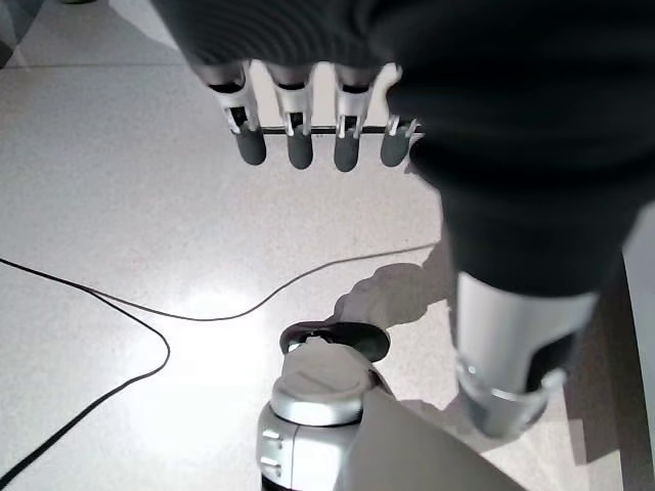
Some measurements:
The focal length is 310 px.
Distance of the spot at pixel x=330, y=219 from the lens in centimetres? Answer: 58.5 centimeters
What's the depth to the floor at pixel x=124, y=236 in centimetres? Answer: 57.1 centimeters
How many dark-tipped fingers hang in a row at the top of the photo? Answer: There are four dark-tipped fingers in the row.
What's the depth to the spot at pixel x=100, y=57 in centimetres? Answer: 61.7 centimeters
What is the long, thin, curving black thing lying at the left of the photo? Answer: It looks like a cable or cord.
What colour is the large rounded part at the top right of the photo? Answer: It is black.
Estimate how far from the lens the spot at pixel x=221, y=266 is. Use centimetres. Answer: 56.3 centimeters
